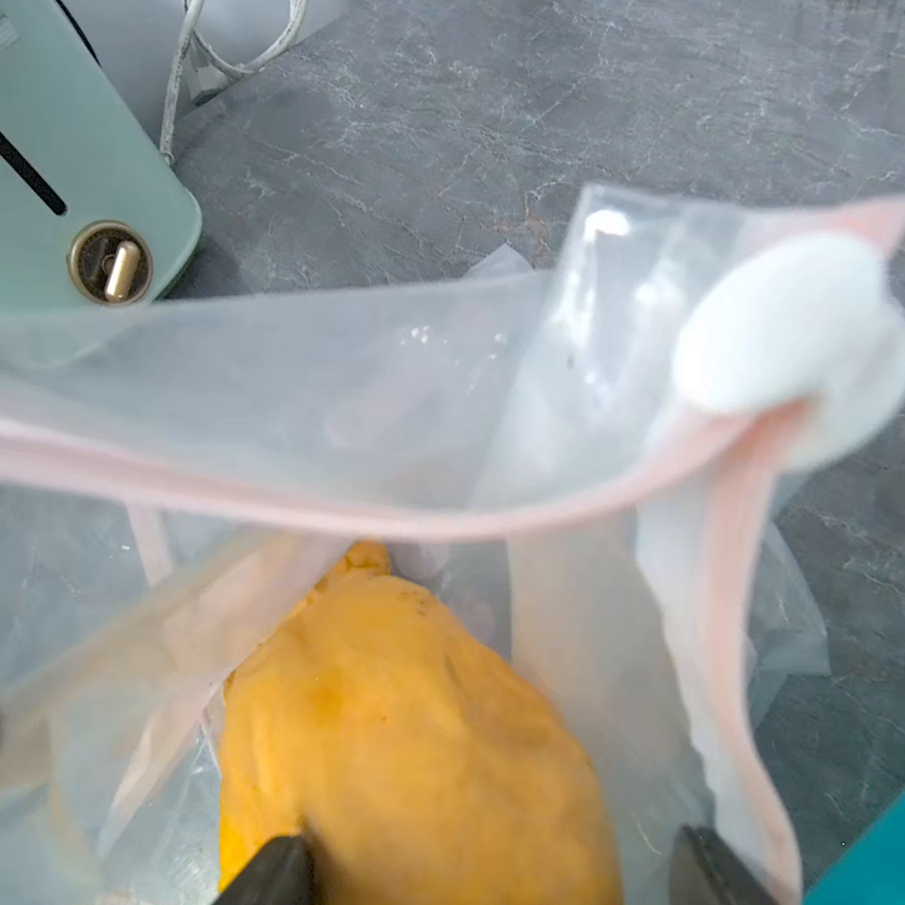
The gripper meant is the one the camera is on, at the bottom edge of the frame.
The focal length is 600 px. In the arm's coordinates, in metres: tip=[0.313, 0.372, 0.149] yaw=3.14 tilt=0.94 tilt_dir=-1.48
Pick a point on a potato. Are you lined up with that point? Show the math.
Potato: at (420, 728)
Spot straight below the gripper: (495, 860)
Gap right in the image ≈ -0.010 m
Gap up in the image ≈ 0.017 m
Image right, in the arm's axes = (cos(yaw), sin(yaw)) = (cos(3.14), sin(3.14)) = (-1.000, 0.002)
Image up, in the arm's axes = (-sin(yaw), cos(yaw)) = (-0.002, -1.000)
Move = gap right · image right + gap up · image up = -0.010 · (-1.000, 0.002) + 0.017 · (-0.002, -1.000) = (0.010, -0.017) m
Target = tip + move = (0.313, 0.372) + (0.010, -0.017) = (0.323, 0.355) m
Length of the move = √(0.010² + (-0.017)²) = 0.01972 m
Lined up (within 0.02 m)? 0.01972 < 0.02, so yes
